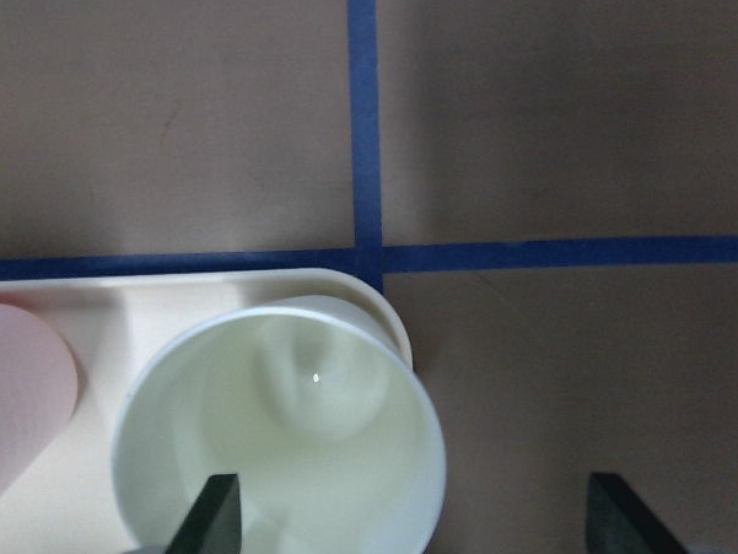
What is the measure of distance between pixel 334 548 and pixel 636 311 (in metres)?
0.13

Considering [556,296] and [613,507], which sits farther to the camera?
[556,296]

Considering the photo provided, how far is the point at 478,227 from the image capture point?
201 millimetres

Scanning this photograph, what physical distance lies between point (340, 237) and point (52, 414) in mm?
113

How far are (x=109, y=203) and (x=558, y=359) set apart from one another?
0.17 m

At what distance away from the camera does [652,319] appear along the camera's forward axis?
20.4cm

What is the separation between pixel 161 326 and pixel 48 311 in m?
0.04

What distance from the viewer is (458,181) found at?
7.82 inches

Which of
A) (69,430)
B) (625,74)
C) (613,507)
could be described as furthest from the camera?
(69,430)

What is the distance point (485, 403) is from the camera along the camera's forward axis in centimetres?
21.0

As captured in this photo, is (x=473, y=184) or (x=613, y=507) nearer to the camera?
(x=613, y=507)

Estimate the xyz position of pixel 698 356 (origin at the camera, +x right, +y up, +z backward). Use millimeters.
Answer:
(120, -29, -205)

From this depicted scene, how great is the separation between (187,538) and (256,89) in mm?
142

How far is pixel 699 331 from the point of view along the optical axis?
8.03 inches

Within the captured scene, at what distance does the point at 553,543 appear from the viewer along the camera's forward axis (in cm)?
21.7

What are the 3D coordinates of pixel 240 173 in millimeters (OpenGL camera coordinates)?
(-45, 36, -200)

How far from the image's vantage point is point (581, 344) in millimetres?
206

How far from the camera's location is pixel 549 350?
206mm

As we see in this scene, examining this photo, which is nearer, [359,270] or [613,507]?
[613,507]

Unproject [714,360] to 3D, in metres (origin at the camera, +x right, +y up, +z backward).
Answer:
(0.126, -0.030, -0.206)

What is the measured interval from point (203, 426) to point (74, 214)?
93mm

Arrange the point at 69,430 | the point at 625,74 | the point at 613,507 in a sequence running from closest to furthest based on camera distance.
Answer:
the point at 613,507, the point at 625,74, the point at 69,430

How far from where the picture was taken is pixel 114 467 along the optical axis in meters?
0.13
